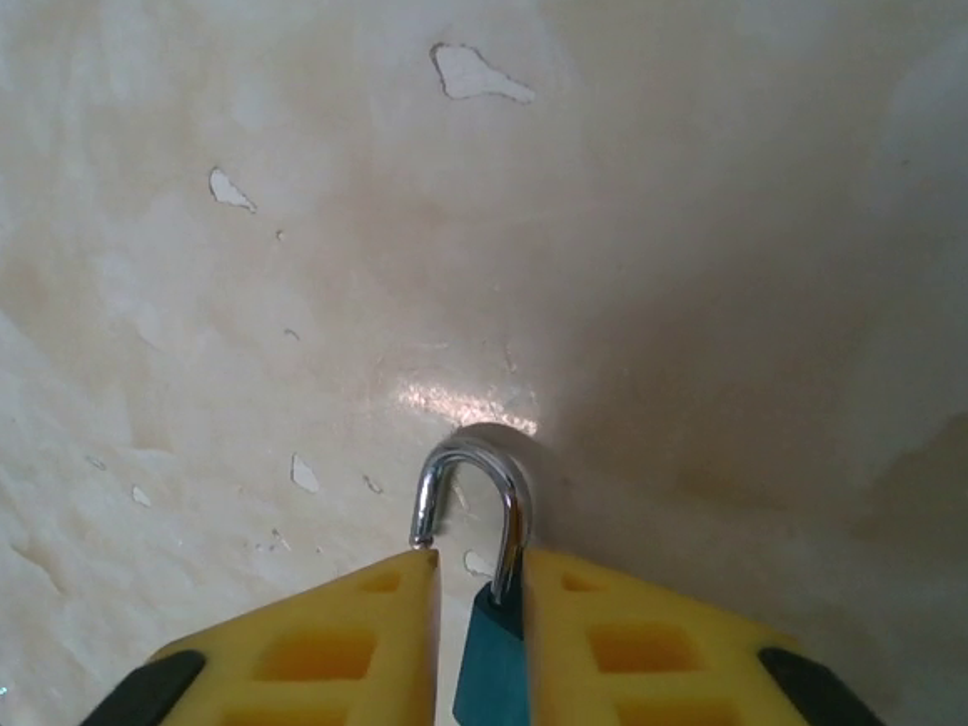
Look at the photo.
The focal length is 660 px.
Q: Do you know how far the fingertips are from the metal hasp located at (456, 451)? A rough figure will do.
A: 2 cm.
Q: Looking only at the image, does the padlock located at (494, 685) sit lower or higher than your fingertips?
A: Lower.
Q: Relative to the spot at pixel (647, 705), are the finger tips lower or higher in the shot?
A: Higher.
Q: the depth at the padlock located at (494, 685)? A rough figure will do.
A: 10 cm.
